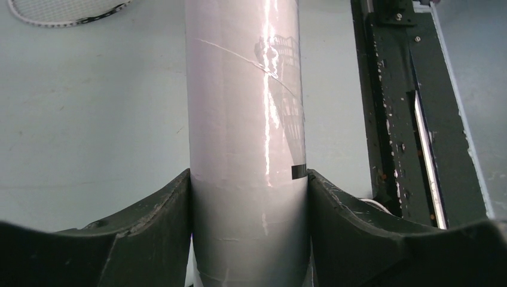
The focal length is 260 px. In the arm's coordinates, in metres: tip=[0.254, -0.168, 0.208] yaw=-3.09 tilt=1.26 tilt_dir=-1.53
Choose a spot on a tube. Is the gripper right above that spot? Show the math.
Tube: at (243, 70)
Where the gripper would land: (252, 175)
Offset right in the picture ≈ -0.004 m
Offset up in the picture ≈ 0.030 m
Picture right, in the arm's axes = (cos(yaw), sin(yaw)) = (cos(-3.09), sin(-3.09)) = (-0.999, -0.052)
Picture up, in the arm's axes = (-sin(yaw), cos(yaw)) = (0.052, -0.999)
Move = offset right * picture right + offset up * picture up = -0.004 * (-0.999, -0.052) + 0.030 * (0.052, -0.999) = (0.006, -0.030) m
New position = tip + move = (0.254, -0.168) + (0.006, -0.030) = (0.260, -0.198) m
Distance to move = sqrt(0.006^2 + (-0.030)^2) = 0.031 m
Lined up (within 0.02 m)? 0.031 >= 0.02, so no
